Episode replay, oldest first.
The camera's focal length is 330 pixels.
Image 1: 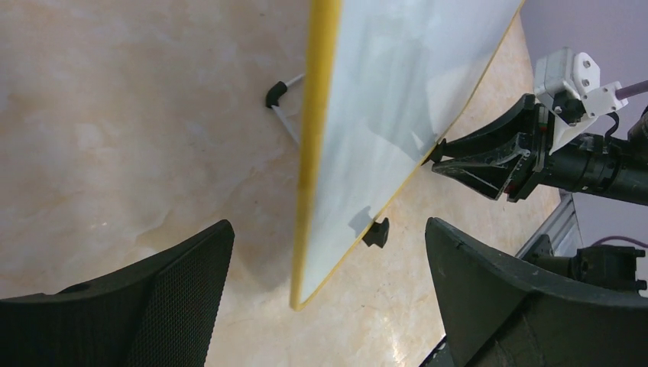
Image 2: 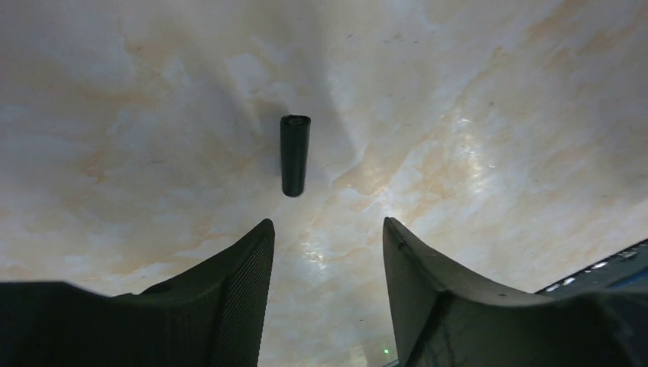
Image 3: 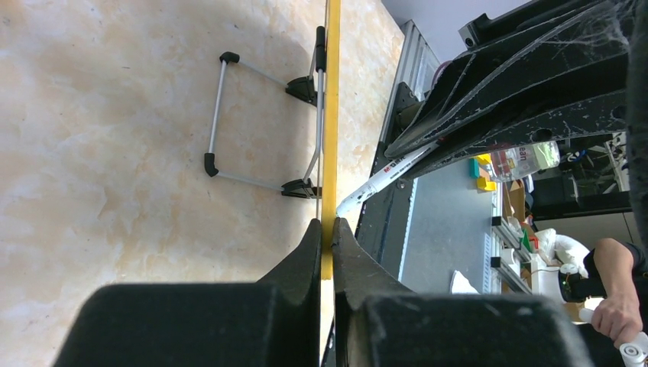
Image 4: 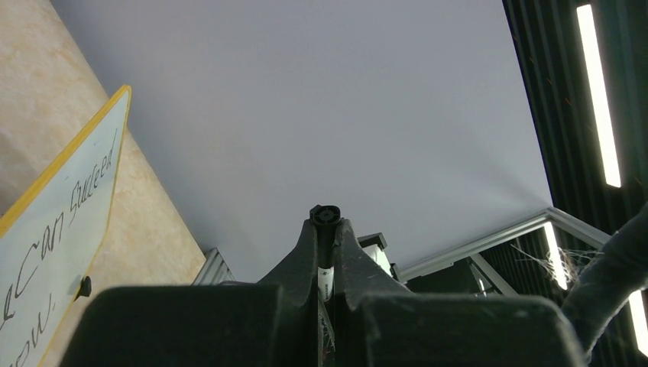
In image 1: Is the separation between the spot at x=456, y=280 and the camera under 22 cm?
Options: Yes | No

Yes

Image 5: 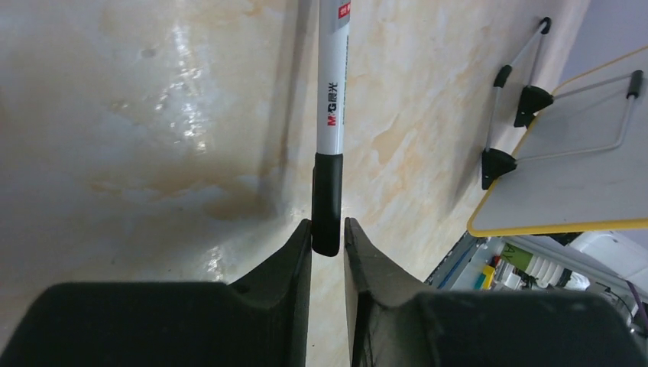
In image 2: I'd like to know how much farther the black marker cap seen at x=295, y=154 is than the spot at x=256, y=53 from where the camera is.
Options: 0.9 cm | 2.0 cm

2.0 cm

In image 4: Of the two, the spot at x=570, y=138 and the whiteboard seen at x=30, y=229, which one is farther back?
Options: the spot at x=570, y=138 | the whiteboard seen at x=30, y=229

the spot at x=570, y=138

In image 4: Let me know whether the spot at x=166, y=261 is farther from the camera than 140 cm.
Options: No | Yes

No

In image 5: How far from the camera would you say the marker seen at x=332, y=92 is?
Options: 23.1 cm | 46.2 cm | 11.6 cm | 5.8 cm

11.6 cm

